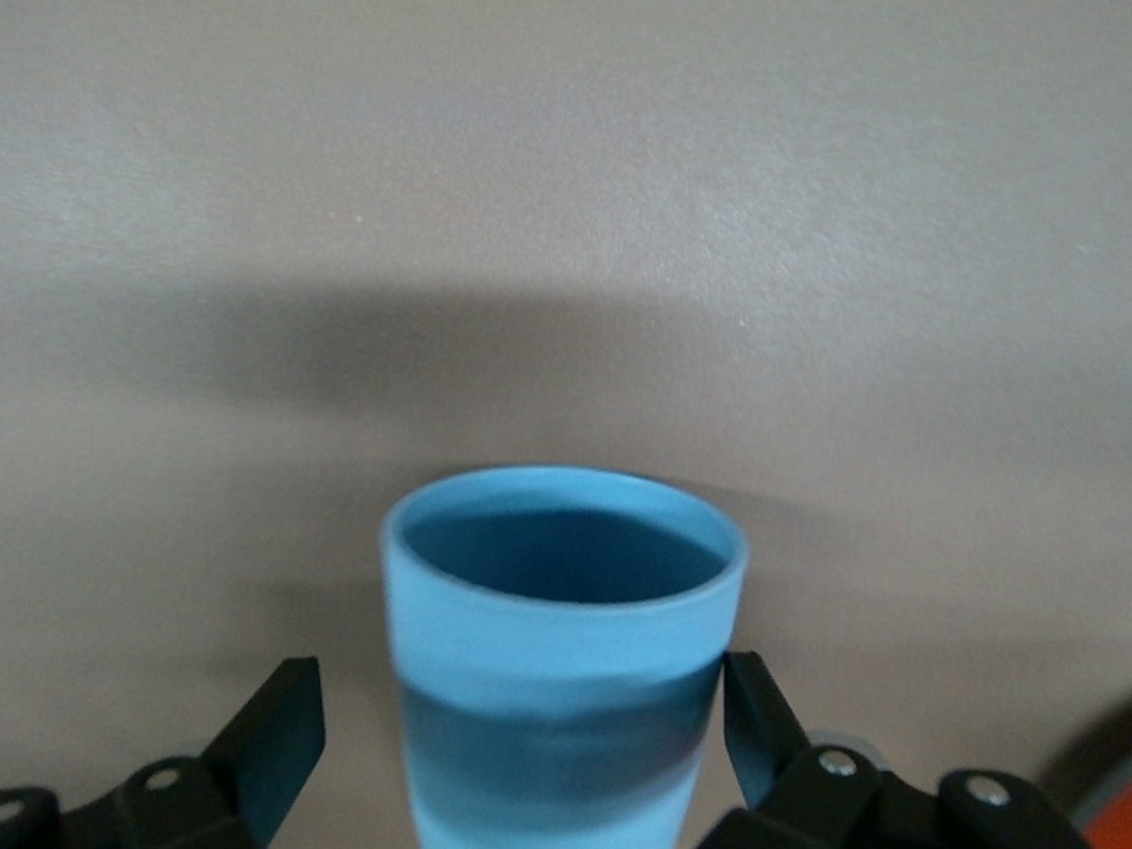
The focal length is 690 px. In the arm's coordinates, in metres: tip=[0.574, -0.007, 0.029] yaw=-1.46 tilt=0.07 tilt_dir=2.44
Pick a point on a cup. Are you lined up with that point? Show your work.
Cup: pixel (558, 582)
Spot straight below the gripper: (525, 676)
Error right in the image ≈ 0.007 m
Error up in the image ≈ 0.015 m
Image right, in the arm's axes = (cos(yaw), sin(yaw)) = (cos(-1.46), sin(-1.46)) = (0.111, -0.994)
Image up, in the arm's axes = (-sin(yaw), cos(yaw)) = (0.994, 0.111)
Move = error right × image right + error up × image up = 0.007 × (0.111, -0.994) + 0.015 × (0.994, 0.111) = (0.016, -0.005) m
Goal = tip + move = (0.574, -0.007) + (0.016, -0.005) = (0.590, -0.012) m
Length of the move = √(0.016² + (-0.005)²) = 0.017 m
Lined up (within 0.02 m)? 0.017 < 0.02, so yes
